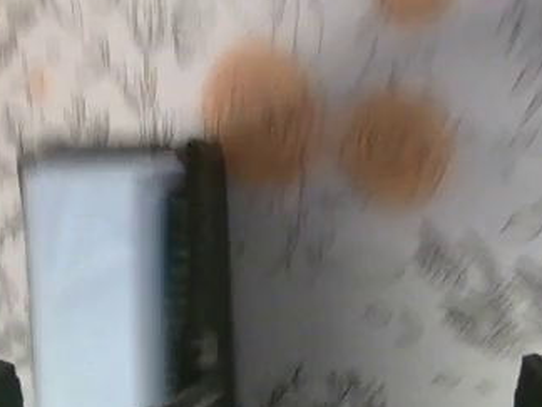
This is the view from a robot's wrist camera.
Which sits in front relative to the camera, the point at <280, 203> or the point at <107, 49>?

The point at <280, 203>

